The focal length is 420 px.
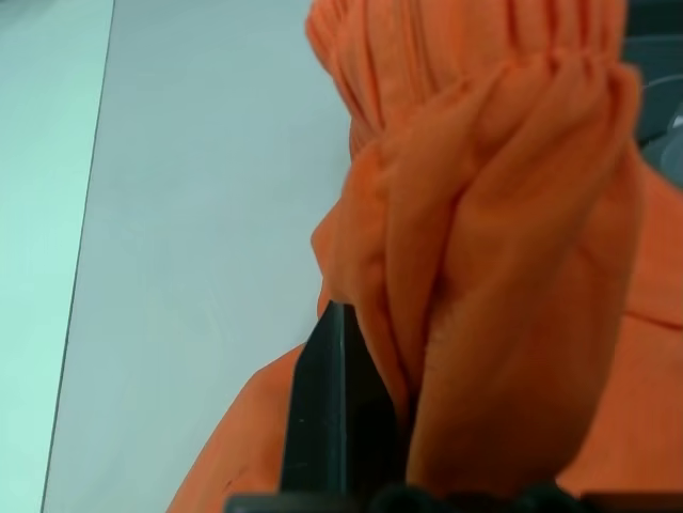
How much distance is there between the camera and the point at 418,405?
6.5 cm

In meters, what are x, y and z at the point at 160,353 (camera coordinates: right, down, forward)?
(-0.109, 0.060, 0.260)

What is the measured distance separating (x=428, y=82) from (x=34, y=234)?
0.379m

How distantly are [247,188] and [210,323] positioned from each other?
105 mm

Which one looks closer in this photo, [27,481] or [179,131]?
[27,481]

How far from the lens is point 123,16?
1.610 ft

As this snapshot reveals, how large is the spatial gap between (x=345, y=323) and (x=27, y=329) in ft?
1.045

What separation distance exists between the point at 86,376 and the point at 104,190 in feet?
0.526

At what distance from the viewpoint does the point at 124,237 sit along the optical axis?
0.316 m

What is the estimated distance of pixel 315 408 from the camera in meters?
0.062

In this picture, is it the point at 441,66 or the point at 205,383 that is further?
the point at 205,383

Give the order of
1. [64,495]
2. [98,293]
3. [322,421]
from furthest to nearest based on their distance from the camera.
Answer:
[98,293] → [64,495] → [322,421]

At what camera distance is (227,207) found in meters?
0.307

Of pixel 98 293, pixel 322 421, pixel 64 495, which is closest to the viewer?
pixel 322 421

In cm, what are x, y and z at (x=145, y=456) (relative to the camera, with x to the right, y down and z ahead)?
(-10.6, 11.1, 23.2)

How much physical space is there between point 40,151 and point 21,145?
0.028 metres

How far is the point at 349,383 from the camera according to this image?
0.202 feet

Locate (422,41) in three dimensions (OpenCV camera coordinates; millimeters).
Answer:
(14, -35, 69)

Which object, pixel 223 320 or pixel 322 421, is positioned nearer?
pixel 322 421

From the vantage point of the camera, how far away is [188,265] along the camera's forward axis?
289 mm

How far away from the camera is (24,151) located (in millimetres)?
403

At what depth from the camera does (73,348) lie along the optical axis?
10.92 inches
